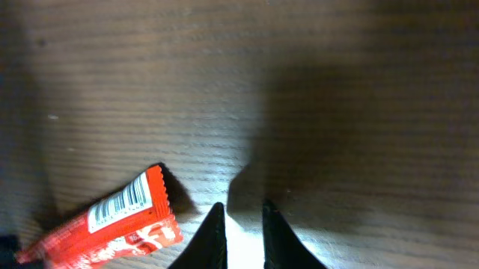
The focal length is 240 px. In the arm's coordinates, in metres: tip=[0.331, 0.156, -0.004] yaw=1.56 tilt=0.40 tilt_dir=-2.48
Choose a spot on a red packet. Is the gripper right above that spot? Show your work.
Red packet: pixel (127, 226)
Where the gripper would land: (241, 214)
Gap right in the image ≈ -0.048 m
Gap up in the image ≈ -0.007 m
Image right, in the arm's axes = (cos(yaw), sin(yaw)) = (cos(1.56), sin(1.56)) = (0.011, 1.000)
Image up, in the arm's axes = (-sin(yaw), cos(yaw)) = (-1.000, 0.011)
Move = gap right × image right + gap up × image up = -0.048 × (0.011, 1.000) + (-0.007) × (-1.000, 0.011) = (0.006, -0.048) m
New position = tip + move = (0.331, 0.156) + (0.006, -0.048) = (0.337, 0.108) m
Length of the move = √(0.006² + (-0.048)²) = 0.048 m
Lined up (within 0.02 m)? 0.048 ≥ 0.02, so no
